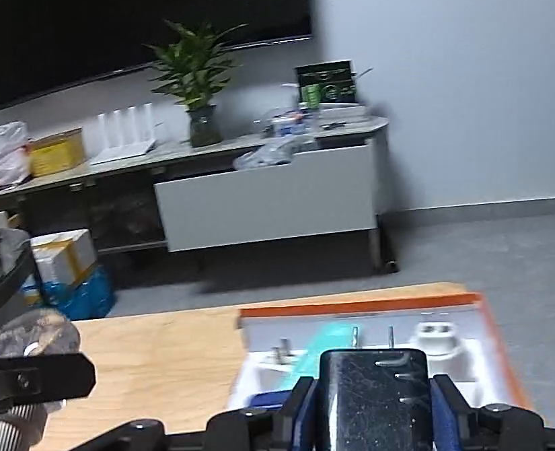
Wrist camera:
closest between the black charger at [375, 423] and the orange-rimmed tray at [492, 328] ... The black charger.
pixel [35, 338] distance from lens ... 189 mm.
estimated 3D distance, pixel [206, 264] to the black charger at [375, 423] ... 1682 mm.
pixel [215, 185] ↔ the orange-rimmed tray at [492, 328] distance ... 1055 mm.
